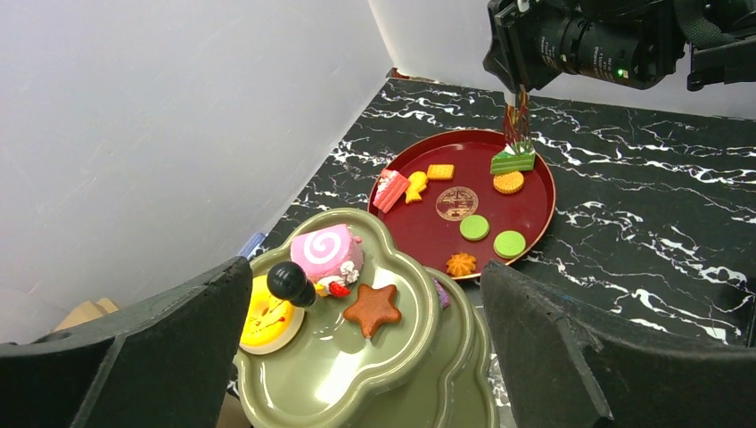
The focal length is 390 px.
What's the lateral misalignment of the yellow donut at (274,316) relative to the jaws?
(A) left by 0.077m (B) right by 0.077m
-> (A) left by 0.077m
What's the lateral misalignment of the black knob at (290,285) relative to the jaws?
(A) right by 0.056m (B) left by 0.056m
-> (B) left by 0.056m
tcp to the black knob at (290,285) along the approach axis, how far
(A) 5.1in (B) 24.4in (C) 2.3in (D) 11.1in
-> (C) 2.3in
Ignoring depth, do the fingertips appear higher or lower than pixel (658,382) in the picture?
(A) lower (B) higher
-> (B) higher
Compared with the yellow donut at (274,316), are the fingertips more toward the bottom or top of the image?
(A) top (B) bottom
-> (A) top
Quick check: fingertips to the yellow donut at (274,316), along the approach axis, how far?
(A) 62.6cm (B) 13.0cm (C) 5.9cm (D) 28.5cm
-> (C) 5.9cm
